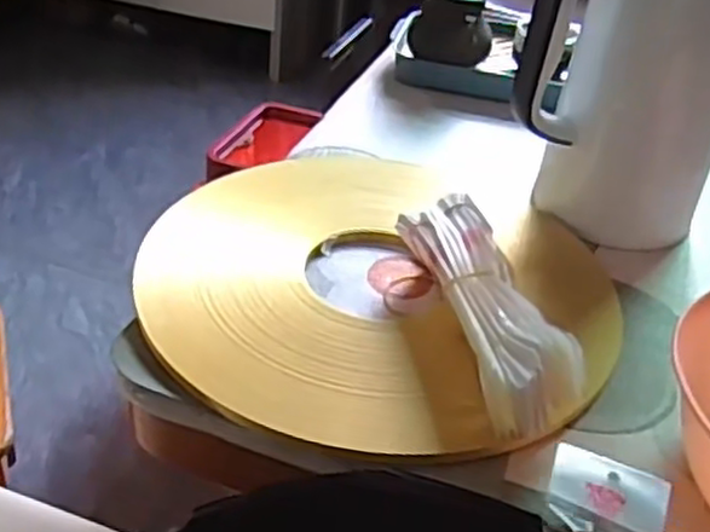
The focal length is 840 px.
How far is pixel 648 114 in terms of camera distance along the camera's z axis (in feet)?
2.375

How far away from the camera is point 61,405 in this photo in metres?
1.273

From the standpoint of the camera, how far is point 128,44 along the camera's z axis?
2521 mm

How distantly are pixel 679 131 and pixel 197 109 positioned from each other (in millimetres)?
1736

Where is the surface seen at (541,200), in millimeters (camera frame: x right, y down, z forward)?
(177, -63, 807)

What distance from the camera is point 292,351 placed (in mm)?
607

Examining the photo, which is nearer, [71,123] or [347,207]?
[347,207]

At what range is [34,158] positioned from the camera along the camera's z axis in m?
1.918

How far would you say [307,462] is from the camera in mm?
543

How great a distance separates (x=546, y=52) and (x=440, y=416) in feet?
1.045

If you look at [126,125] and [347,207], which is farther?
[126,125]

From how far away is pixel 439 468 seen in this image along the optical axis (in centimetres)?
53.3

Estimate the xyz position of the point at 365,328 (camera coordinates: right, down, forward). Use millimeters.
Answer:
(8, 47, 634)

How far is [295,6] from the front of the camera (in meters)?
2.259

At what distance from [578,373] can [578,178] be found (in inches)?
10.78

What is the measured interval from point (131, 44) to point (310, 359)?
7.053 feet

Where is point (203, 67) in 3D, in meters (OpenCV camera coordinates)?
(-0.445, -0.585, 2.447)

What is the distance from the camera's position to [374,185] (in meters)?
0.793

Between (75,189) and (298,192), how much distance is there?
1177 millimetres

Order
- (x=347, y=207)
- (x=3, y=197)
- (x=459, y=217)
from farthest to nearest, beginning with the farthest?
(x=3, y=197) > (x=347, y=207) > (x=459, y=217)

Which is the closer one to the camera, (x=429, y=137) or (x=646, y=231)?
(x=646, y=231)

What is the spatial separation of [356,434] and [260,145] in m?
0.817

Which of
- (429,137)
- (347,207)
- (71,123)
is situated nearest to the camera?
(347,207)
